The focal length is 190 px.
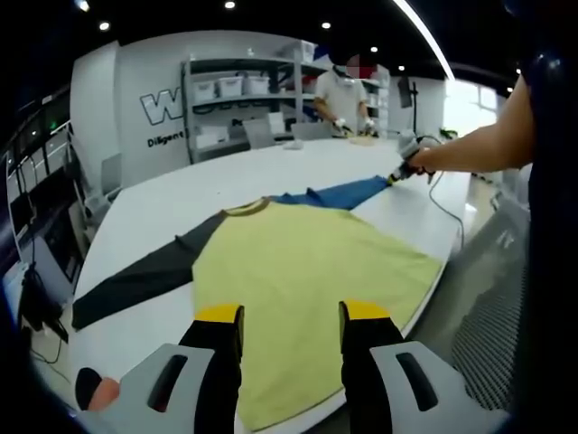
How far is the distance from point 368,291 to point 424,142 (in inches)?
17.90

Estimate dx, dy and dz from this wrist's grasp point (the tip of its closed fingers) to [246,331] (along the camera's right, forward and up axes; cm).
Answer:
(-5.4, 7.3, -8.8)

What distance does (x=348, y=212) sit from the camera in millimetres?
417

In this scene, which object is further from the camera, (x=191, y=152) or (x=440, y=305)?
(x=191, y=152)

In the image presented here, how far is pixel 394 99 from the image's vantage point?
154.21 inches

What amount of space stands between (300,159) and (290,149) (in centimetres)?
27.0

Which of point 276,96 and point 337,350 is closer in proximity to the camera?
point 337,350

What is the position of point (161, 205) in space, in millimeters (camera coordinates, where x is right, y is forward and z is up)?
(-432, 523, 35)

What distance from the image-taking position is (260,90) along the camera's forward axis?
6.553ft

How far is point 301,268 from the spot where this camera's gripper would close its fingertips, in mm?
170

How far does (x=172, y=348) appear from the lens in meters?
0.051

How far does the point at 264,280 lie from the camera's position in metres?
0.269

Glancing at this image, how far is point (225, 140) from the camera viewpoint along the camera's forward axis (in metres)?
2.207

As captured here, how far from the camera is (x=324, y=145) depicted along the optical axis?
127.4cm

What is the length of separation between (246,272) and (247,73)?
10.133ft

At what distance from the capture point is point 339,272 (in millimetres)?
278

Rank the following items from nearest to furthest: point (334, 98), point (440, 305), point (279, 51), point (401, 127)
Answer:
point (440, 305) → point (334, 98) → point (279, 51) → point (401, 127)

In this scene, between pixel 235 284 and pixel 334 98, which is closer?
pixel 235 284

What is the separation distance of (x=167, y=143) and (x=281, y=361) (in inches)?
108.47

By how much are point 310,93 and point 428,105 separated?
352.9 centimetres

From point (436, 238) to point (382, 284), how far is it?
0.204 metres

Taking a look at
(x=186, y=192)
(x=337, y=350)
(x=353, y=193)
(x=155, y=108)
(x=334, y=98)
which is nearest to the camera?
(x=337, y=350)

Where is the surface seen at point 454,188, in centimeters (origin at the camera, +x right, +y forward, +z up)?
(66.1, 57.2, 11.4)

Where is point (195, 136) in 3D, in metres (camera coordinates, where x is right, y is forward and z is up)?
(-1.062, 1.774, 0.865)

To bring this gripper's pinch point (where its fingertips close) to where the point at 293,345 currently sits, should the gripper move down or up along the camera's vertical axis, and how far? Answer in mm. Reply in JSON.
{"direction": "down", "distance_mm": 95}

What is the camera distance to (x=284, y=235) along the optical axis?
36.4 cm

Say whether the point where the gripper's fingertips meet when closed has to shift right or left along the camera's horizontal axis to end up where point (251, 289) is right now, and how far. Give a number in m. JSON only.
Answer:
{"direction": "left", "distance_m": 0.056}
